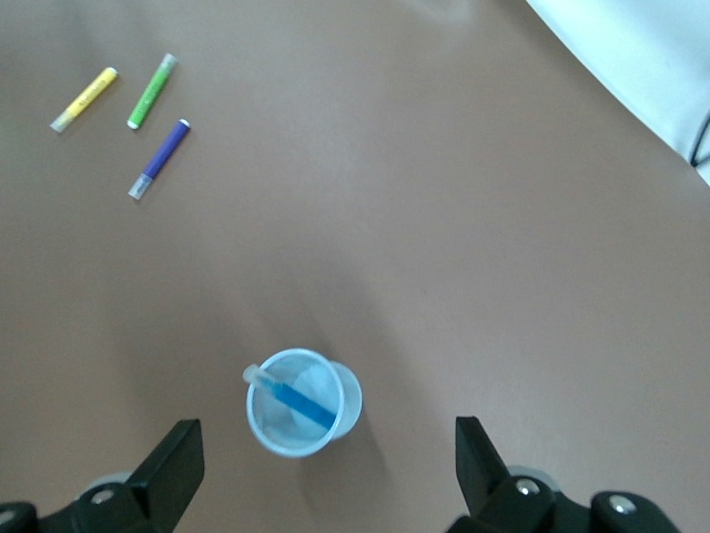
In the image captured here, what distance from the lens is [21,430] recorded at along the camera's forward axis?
52.1 cm

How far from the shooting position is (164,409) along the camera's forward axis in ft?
1.622

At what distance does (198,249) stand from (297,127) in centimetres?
21.1

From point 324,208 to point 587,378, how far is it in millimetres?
345

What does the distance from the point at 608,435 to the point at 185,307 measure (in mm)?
481

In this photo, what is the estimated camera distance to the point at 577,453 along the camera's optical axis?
403 millimetres

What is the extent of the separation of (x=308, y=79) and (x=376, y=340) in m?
0.383

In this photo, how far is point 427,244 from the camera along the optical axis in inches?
19.56

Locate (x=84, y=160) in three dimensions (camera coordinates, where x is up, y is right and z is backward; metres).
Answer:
(0.162, -0.411, -0.641)

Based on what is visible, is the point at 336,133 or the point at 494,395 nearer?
the point at 494,395

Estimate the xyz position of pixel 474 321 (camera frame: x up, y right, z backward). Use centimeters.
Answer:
(-5.7, 12.5, -46.0)

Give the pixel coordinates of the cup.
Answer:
(350, 402)

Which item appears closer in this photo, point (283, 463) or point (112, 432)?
point (283, 463)

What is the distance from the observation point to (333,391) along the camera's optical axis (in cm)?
46.1

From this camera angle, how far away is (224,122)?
2.007ft

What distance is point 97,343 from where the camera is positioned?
53.8 cm

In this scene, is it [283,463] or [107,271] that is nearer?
[283,463]

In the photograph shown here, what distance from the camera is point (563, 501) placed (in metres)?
0.105
